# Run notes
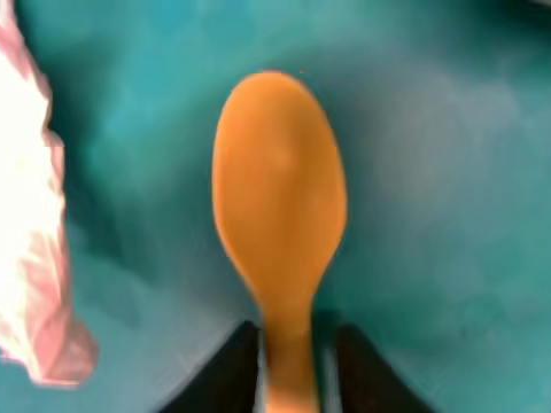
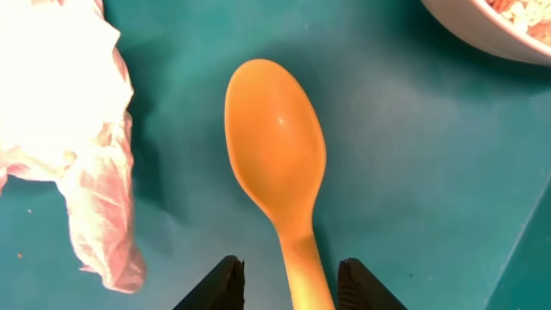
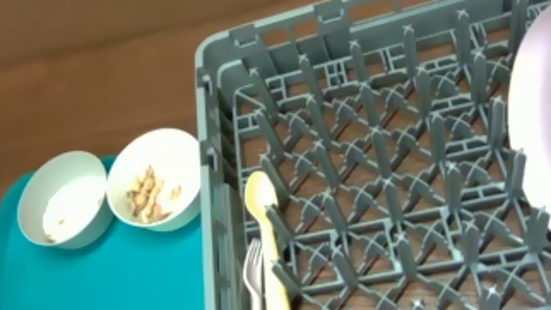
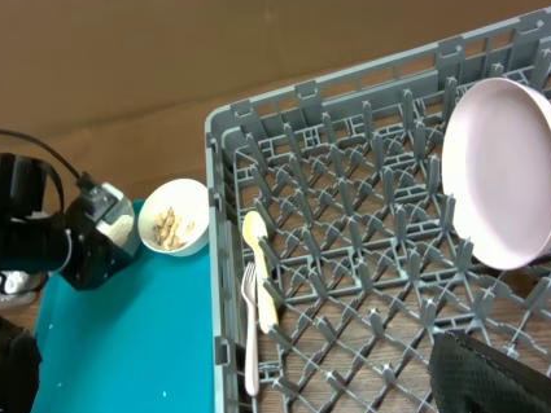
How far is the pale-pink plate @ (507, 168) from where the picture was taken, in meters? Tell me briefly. Estimated at 0.440 metres.
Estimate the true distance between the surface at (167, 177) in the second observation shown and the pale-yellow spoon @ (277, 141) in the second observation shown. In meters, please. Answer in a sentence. It's about 0.048 metres.
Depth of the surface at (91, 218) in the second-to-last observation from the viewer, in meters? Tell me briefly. Estimated at 0.648 metres.
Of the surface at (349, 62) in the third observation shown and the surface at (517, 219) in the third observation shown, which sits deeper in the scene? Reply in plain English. Looks like the surface at (349, 62) in the third observation shown.
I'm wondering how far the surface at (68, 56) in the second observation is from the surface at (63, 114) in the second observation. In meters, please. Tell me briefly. About 0.018 metres, straight-line.
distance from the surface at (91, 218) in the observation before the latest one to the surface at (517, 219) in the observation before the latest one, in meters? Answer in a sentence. My estimate is 0.456 metres.
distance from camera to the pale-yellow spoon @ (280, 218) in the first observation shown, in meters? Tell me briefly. Maybe 0.093 metres.
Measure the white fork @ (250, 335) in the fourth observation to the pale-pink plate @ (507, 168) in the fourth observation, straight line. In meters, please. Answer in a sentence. I get 0.329 metres.
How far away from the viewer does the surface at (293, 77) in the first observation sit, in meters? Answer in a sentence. The camera is 0.098 metres from the surface at (293, 77) in the first observation.
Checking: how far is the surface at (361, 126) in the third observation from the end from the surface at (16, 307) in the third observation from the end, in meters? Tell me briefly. 0.158 metres
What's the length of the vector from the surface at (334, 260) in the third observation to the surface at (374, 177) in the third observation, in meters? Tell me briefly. Looks like 0.109 metres.
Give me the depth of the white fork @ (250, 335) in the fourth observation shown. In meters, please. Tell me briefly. Roughly 0.502 metres.
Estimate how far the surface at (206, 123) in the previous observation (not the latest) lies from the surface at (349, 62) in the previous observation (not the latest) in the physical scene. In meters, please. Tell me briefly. 0.195 metres or so.
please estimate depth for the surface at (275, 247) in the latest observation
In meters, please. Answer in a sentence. It's about 0.580 metres away.
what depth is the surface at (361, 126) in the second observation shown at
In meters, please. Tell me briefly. About 0.125 metres.
